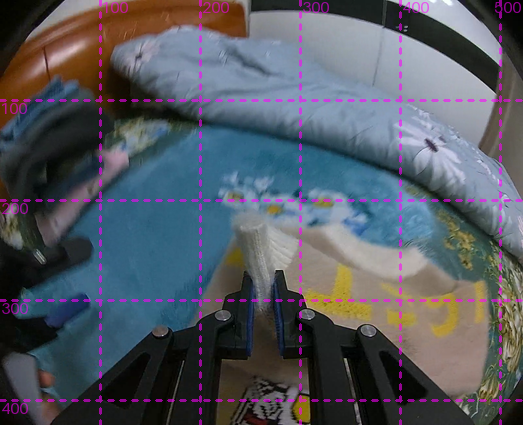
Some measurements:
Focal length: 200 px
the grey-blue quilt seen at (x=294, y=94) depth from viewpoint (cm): 46.4
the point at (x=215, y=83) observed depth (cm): 47.6
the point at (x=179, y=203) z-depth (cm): 29.3
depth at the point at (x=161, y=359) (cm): 4.9
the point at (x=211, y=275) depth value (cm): 21.9
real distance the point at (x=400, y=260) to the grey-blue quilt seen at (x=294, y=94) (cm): 48.7
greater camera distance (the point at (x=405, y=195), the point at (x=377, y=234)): point at (x=405, y=195)
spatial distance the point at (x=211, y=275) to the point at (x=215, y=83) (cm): 54.8
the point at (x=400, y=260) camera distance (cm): 20.0
